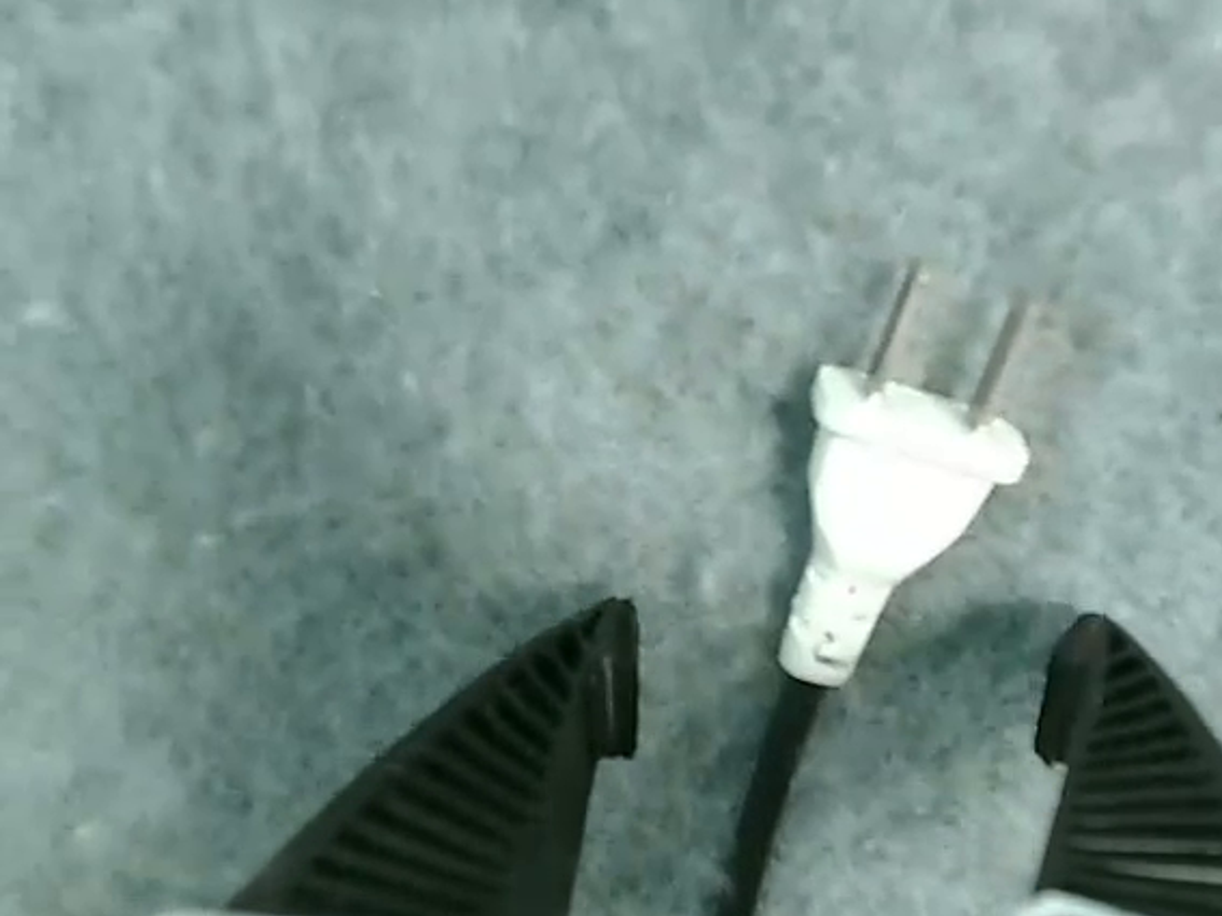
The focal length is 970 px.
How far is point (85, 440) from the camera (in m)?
0.135
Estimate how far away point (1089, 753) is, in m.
0.095
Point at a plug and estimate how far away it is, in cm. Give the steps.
Position in the image: (908, 460)
Edge pixels: (809, 468), (991, 491)
Span in the image = sqrt((991 - 809)^2 + (491 - 468)^2) = 183 px
Real span: about 2.1 cm
Distance = focal length * real span / span in the image = 970 * 2.1 / 183 = 11.1 cm
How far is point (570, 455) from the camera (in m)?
0.123
